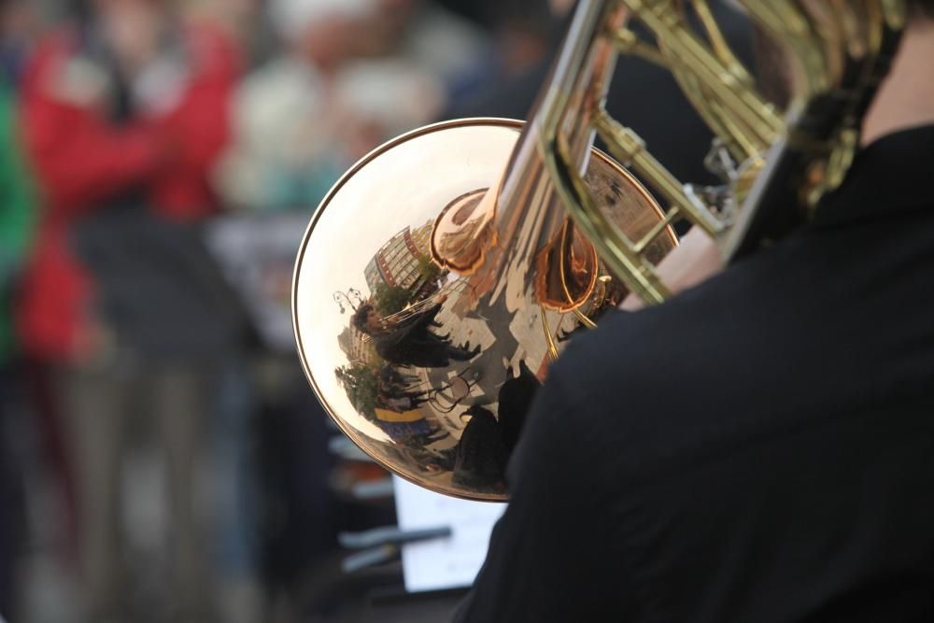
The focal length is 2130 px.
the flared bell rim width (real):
0.19 m
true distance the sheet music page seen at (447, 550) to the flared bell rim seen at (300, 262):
0.26 m
